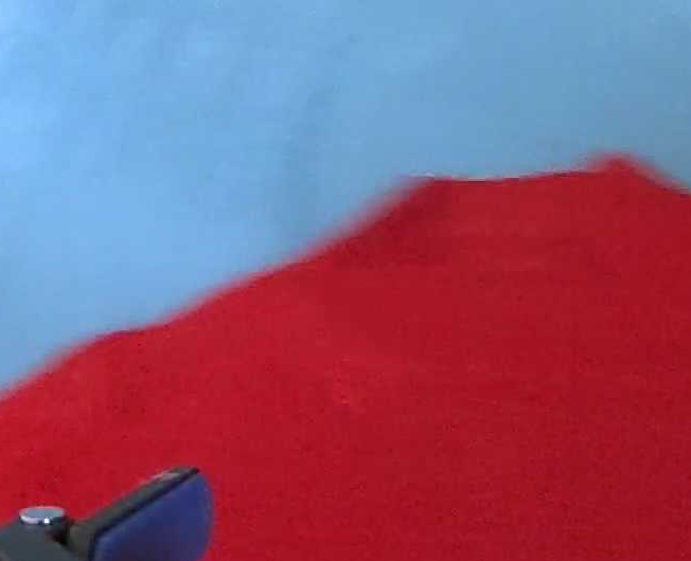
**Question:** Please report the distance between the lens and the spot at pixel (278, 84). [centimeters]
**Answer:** 39.4 cm

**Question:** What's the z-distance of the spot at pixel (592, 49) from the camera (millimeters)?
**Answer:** 355 mm

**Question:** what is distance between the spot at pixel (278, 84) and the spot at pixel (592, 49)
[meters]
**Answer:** 0.158 m

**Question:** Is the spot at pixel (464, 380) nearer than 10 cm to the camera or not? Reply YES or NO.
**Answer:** NO

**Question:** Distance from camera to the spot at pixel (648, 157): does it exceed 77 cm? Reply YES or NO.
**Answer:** NO

